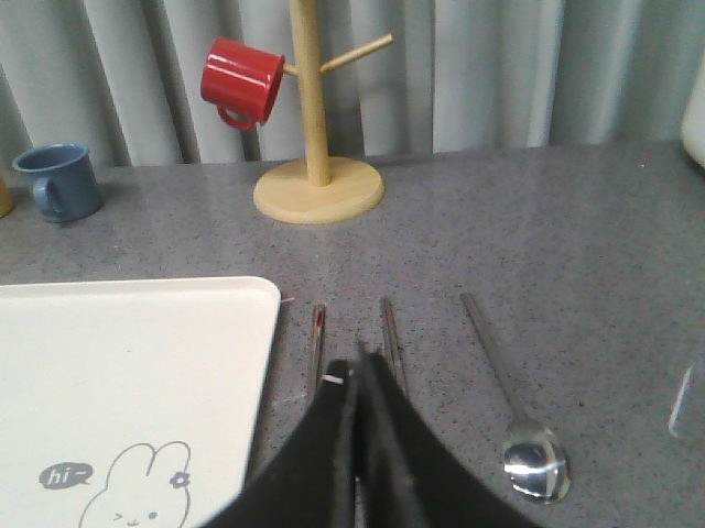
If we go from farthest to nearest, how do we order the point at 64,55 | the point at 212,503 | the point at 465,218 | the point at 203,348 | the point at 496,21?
the point at 64,55, the point at 496,21, the point at 465,218, the point at 203,348, the point at 212,503

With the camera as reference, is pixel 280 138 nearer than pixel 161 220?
No

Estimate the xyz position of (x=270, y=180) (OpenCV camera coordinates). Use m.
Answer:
(-0.091, -0.081, 0.625)

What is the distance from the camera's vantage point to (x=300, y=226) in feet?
1.840

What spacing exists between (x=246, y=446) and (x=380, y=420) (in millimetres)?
264

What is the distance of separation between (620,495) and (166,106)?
63.9 cm

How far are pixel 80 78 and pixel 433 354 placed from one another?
0.566 m

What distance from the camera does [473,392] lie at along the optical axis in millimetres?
366

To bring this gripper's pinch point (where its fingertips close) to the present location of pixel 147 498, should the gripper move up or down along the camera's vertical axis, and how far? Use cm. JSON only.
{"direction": "down", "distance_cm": 11.0}

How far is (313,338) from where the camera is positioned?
1.367ft

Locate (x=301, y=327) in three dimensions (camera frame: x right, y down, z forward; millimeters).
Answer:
(-38, 60, 430)

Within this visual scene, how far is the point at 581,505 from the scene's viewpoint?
0.297m

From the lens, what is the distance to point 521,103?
26.66 inches

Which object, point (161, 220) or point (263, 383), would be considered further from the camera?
point (161, 220)

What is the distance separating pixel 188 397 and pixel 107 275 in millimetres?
188

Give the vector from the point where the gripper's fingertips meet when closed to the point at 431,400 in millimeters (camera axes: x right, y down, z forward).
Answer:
(52, 68, 246)

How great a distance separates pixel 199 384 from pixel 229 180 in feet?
1.077

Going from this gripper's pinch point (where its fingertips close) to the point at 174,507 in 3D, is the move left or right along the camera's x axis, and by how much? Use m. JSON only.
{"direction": "left", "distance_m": 0.101}

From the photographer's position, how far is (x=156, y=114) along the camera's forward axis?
2.269 feet

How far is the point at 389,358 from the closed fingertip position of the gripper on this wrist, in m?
0.285

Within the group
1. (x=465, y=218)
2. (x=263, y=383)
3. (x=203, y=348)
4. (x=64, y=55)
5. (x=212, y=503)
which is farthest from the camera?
(x=64, y=55)

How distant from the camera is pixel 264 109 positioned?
541mm

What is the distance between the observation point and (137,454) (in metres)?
0.339

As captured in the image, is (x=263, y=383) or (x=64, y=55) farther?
(x=64, y=55)

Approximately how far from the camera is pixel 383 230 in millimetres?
544

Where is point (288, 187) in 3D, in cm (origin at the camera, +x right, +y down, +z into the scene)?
(-6.9, -7.2, 60.9)

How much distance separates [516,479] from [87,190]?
0.516 metres
